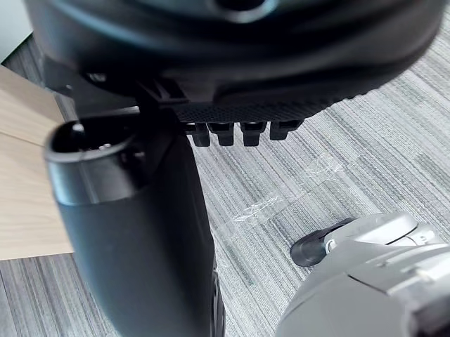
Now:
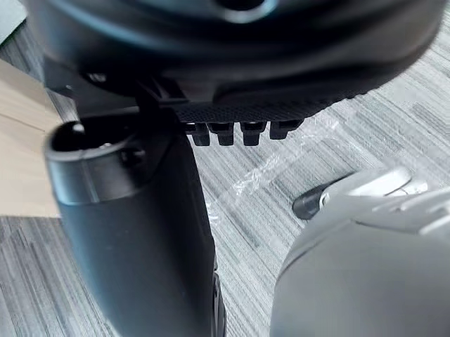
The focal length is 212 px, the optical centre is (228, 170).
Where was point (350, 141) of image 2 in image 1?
[351, 186]
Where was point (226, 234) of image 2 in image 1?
[220, 268]
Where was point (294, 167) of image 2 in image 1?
[293, 207]
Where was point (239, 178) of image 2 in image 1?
[238, 212]
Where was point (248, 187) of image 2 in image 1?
[246, 222]
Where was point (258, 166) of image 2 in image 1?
[257, 202]
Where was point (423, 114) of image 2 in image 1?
[428, 166]
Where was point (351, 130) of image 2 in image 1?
[353, 174]
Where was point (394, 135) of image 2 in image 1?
[397, 185]
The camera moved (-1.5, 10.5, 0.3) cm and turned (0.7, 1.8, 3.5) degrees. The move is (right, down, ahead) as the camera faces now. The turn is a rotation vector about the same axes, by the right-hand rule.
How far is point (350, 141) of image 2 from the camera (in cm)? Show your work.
Match in image 1: (351, 186)
Lens distortion: small
With the camera's turn undone = (351, 186) rotated by (-0.7, -1.8, -3.5) degrees = (343, 181)
Disparity in y = 181 - 141 = 40 px
Pixels from centre = 181 - 170 = 11 px
Depth = (focal length * move down - pixels from centre * move ahead) / disparity = (212 * 10.5 - 11 * 0.3) / 40 = (2226 - 3.3) / 40 = 2222.7 / 40 = 55.6 cm
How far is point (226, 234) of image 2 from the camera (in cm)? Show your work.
Match in image 1: (220, 268)
Lens distortion: small
With the camera's turn undone = (220, 268) rotated by (-0.7, -1.8, -3.5) degrees = (219, 272)
Disparity in y = 272 - 234 = 38 px
Pixels from centre = 272 - 170 = 102 px
Depth = (focal length * move down - pixels from centre * move ahead) / disparity = (212 * 10.5 - 102 * 0.3) / 38 = (2226 - 30.6) / 38 = 2195.4 / 38 = 57.8 cm
